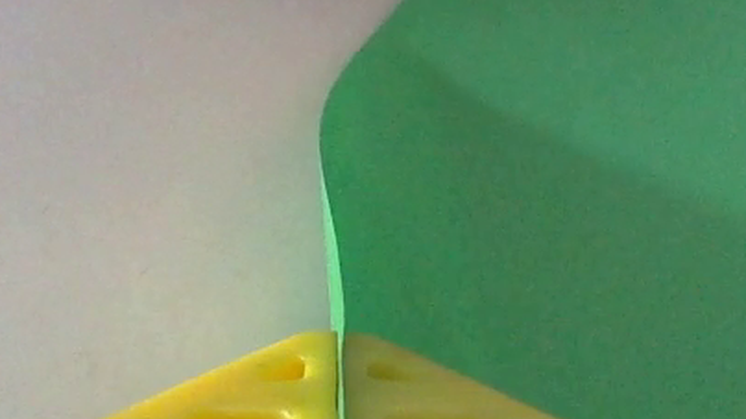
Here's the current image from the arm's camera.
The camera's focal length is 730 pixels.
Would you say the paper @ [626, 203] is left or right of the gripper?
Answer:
right
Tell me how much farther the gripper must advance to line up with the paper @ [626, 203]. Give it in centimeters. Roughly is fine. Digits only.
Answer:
4
